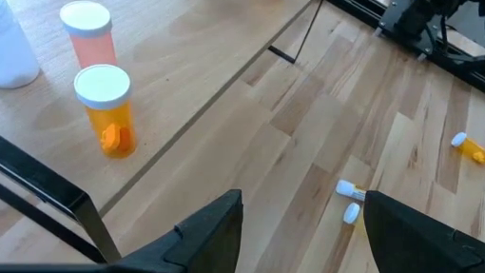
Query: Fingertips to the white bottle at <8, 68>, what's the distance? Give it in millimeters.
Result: about 217 mm
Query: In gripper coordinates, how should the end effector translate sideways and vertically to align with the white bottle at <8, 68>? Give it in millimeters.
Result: left: 186 mm, then up: 39 mm
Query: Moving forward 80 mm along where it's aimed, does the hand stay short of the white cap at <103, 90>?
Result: no
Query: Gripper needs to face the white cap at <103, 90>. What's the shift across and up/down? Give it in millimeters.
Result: left: 102 mm, then up: 31 mm
